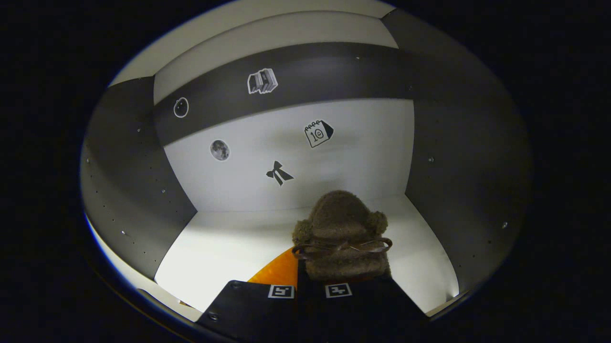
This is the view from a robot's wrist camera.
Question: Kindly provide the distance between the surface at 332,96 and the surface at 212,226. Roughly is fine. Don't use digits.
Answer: Three hundred fifty-nine millimetres.

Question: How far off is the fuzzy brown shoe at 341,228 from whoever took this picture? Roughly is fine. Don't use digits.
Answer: One hundred twenty-five millimetres.

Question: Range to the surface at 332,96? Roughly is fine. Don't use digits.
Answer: One hundred ninety-one millimetres.

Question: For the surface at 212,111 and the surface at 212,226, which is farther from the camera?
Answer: The surface at 212,226.

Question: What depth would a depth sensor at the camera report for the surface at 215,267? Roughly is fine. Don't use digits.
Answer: One hundred seventy-two millimetres.

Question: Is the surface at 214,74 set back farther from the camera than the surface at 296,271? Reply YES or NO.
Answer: YES.

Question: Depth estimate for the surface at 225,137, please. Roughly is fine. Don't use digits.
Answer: Two hundred twenty-six millimetres.

